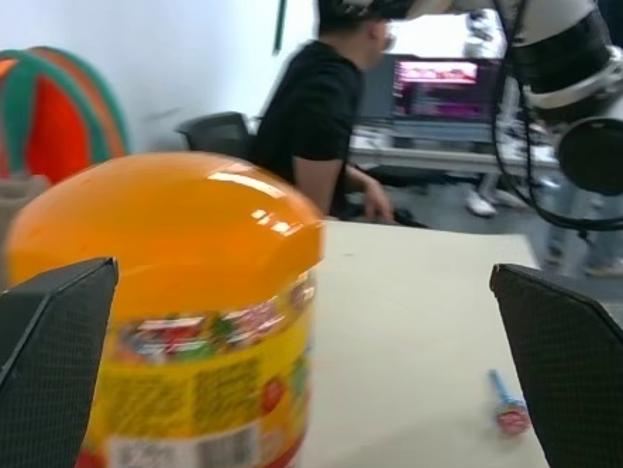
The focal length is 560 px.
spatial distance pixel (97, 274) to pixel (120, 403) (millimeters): 145
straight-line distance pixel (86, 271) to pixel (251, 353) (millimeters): 144
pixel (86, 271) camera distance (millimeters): 85
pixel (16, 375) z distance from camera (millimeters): 60
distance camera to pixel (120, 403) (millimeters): 215
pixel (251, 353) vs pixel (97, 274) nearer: pixel (97, 274)
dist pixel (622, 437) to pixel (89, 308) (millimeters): 74
